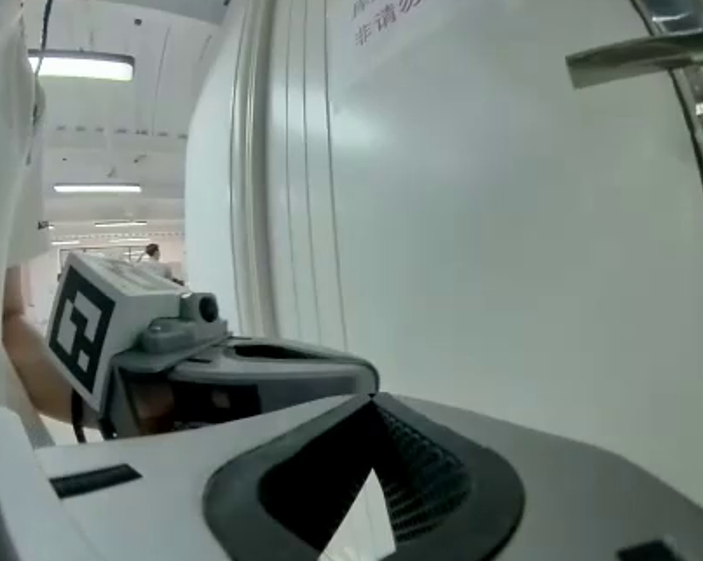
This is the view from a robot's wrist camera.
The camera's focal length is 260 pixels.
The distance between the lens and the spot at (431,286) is 28.2cm.
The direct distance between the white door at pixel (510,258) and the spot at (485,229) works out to 3.7cm.
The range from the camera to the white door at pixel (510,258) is 21.2cm.
